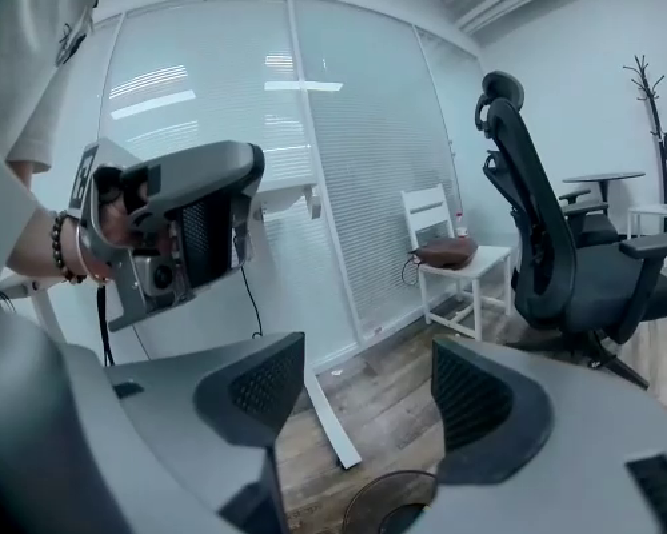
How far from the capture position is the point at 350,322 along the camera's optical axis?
1.159 meters

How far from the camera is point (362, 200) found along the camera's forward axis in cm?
105.9

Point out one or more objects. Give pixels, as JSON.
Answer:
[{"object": "black chair", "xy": [568, 250]}]

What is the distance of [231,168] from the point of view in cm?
11.2

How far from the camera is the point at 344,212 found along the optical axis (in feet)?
3.411

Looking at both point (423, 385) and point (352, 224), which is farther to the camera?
point (352, 224)

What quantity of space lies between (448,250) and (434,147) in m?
0.846

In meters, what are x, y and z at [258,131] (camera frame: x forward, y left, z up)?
(0.824, 0.386, 0.629)

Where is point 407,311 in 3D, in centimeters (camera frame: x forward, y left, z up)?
(129.6, -48.8, -31.2)

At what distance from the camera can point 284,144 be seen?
87.7 cm

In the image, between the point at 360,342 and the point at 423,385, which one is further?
the point at 360,342

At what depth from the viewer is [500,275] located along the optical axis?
4.654ft

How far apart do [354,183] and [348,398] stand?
108.0 cm

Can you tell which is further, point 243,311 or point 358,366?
point 358,366

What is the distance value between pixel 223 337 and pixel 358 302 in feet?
2.371

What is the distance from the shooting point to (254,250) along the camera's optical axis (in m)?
0.619

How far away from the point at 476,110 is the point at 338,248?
87.4cm

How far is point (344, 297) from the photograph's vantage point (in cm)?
112.3
